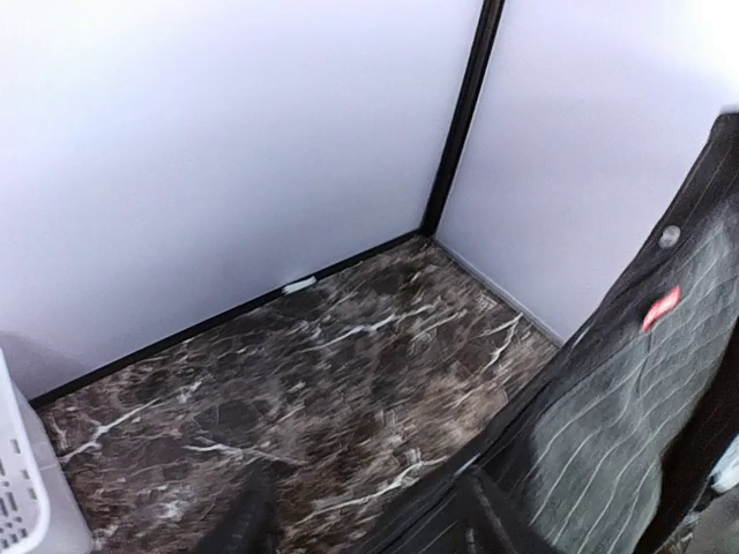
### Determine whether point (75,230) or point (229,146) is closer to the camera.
point (75,230)

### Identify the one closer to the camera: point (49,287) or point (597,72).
point (49,287)

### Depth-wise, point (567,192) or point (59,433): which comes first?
point (59,433)

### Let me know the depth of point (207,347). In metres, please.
~0.597 m

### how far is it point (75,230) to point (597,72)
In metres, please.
~0.817 m

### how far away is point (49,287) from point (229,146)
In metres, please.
~0.310 m

